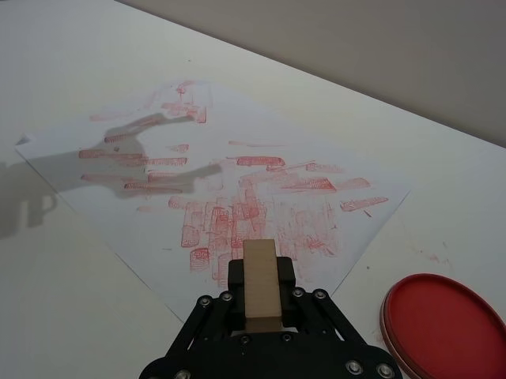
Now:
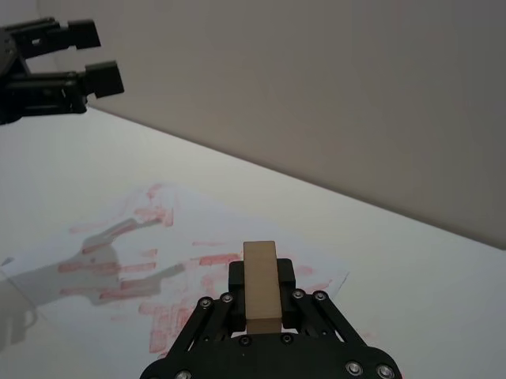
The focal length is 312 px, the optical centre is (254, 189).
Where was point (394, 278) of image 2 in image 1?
[463, 199]
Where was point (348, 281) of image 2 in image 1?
[409, 197]
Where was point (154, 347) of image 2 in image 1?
[186, 242]
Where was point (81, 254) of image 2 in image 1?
[104, 142]
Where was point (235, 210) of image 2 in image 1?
[276, 113]
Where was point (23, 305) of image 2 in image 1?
[42, 187]
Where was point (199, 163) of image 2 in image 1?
[235, 62]
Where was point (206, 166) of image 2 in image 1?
[243, 67]
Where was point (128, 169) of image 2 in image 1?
[154, 62]
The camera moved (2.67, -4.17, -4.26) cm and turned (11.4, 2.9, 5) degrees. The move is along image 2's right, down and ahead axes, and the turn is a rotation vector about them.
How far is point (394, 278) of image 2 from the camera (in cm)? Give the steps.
In image 1: (463, 199)
Lens distortion: small
Without the rotation = (463, 199) rotated by (-11.4, -2.9, -5) degrees = (448, 243)
Parallax in x = 448 - 394 = 54 px
Pixels from centre = 448 - 254 = 194 px
Depth = (focal length * move right - pixels from centre * move ahead) / parallax = (312 * 2.67 - 194 * (-4.26)) / 54 = (833.04 - (-826.44)) / 54 = 1659.48 / 54 = 30.7 cm
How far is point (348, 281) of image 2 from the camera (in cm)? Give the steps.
In image 1: (409, 197)
Lens distortion: small
Without the rotation = (409, 197) rotated by (-11.4, -2.9, -5) degrees = (396, 246)
Parallax in x = 396 - 348 = 48 px
Pixels from centre = 396 - 254 = 142 px
Depth = (focal length * move right - pixels from centre * move ahead) / parallax = (312 * 2.67 - 142 * (-4.26)) / 48 = (833.04 - (-604.92)) / 48 = 1437.96 / 48 = 30.0 cm
